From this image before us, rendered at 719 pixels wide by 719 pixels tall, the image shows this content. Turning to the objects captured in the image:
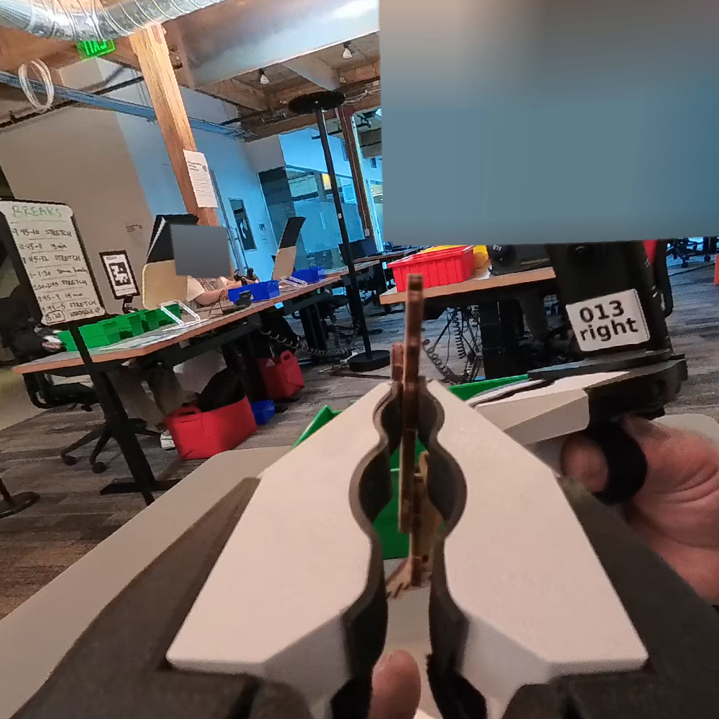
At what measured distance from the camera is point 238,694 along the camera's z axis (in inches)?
2.21

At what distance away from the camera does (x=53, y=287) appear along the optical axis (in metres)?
1.550

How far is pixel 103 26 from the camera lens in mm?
4131

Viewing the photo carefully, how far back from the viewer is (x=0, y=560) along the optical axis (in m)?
2.185

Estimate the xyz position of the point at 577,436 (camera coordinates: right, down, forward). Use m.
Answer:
(0.090, 0.033, 0.187)

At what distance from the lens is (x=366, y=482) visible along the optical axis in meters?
0.094

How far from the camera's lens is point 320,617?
64 mm

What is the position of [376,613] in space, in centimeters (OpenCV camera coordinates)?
(0.3, 3.9, 7.0)

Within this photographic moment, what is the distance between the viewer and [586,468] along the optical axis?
181mm

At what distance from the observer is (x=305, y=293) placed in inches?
156.24

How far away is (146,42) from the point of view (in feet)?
14.488

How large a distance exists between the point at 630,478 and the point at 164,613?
18.0 cm

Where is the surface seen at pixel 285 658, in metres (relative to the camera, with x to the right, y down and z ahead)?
(-0.009, 0.040, 0.060)
